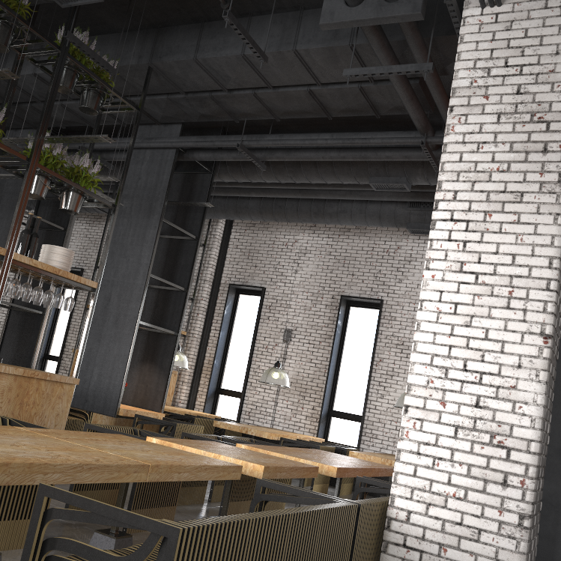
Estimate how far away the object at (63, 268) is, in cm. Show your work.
Edge pixels: (49, 266), (70, 266)
Physical size: about 21.1 cm
Size in the image = 70 - 49 = 21 px
Focal length: about 660 px
Depth = focal length * physical size / size in the image = 660 * 21.1 / 21 = 663.1 cm
